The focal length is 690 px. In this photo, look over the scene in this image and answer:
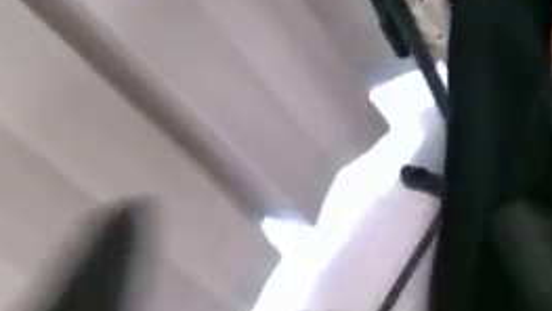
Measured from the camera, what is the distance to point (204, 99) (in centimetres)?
117.3

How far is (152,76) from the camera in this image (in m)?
1.098

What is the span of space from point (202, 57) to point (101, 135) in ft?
0.727

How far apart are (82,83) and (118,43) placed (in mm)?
83

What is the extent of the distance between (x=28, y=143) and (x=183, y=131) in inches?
10.74

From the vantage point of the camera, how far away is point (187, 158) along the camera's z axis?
118.4 cm

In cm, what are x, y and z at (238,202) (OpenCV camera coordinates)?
(-7.4, 9.1, 127.8)

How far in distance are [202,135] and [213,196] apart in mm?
118

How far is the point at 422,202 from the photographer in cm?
134.3

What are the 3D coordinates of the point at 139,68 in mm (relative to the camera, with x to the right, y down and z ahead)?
(-215, -133, 1081)

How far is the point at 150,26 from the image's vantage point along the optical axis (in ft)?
3.544

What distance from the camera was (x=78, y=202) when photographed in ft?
3.431

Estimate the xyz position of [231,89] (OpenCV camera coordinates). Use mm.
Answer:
(-80, -112, 1212)

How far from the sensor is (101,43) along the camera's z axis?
3.379 ft

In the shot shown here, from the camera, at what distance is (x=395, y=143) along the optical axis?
1437 millimetres

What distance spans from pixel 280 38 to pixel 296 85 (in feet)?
0.318

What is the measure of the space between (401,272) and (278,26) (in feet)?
1.659

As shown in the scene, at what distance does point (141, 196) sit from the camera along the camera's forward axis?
1.111 metres
